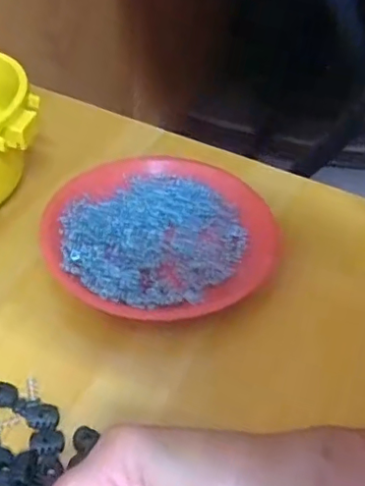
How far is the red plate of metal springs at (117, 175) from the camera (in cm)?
50.6
